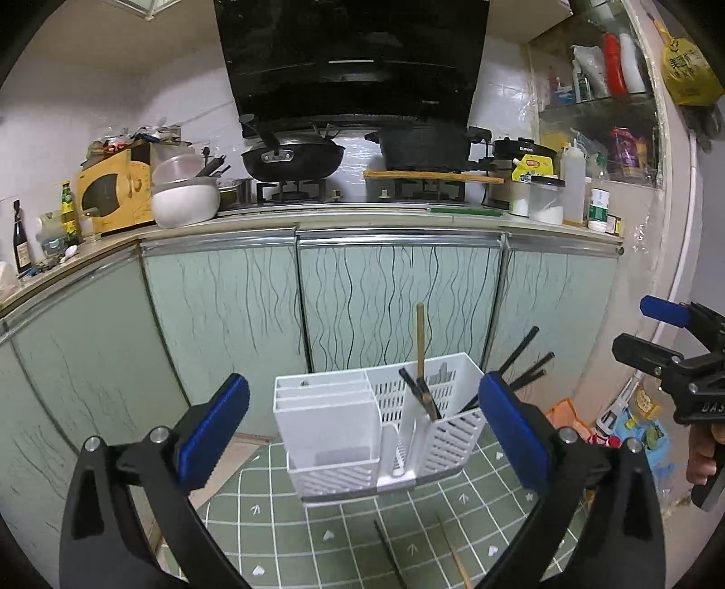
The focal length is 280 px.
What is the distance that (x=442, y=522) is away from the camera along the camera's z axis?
0.899ft

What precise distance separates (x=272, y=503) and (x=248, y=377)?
450 mm

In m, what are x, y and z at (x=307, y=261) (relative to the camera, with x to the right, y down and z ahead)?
(-0.115, -0.081, 0.576)

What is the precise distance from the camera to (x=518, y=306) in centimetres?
59.7

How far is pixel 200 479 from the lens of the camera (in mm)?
62

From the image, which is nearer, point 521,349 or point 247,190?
point 521,349

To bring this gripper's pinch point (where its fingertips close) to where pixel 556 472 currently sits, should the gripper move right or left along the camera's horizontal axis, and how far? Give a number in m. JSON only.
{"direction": "right", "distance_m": 0.053}

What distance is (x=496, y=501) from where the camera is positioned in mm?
291

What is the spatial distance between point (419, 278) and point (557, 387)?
62.7cm

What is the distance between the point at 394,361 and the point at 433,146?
591 millimetres

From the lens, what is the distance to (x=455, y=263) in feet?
1.88

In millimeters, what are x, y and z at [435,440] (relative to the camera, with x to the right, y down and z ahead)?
(83, 159, 281)

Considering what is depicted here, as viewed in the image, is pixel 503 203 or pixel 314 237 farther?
pixel 503 203

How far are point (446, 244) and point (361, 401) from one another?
0.40m

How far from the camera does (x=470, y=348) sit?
0.66 meters

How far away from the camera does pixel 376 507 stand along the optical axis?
1.001 feet

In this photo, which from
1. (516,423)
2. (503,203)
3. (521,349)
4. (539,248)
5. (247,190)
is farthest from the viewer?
(247,190)

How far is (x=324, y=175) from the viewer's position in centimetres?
78.5

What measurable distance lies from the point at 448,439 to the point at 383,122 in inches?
41.03

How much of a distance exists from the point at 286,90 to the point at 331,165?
39.5cm

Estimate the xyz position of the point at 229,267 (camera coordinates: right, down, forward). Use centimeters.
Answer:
(-30.2, -7.3, 57.9)

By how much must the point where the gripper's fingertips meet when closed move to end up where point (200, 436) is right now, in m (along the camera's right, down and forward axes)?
(-0.050, 0.007, -0.063)

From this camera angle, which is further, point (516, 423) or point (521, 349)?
point (521, 349)

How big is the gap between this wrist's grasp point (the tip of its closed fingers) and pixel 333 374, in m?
0.19

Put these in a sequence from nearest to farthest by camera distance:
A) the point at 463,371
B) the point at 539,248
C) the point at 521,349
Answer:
the point at 521,349 < the point at 463,371 < the point at 539,248

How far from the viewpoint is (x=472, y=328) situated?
0.64 metres

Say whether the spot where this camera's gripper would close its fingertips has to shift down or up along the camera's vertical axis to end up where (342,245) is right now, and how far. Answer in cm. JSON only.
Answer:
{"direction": "up", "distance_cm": 14.7}
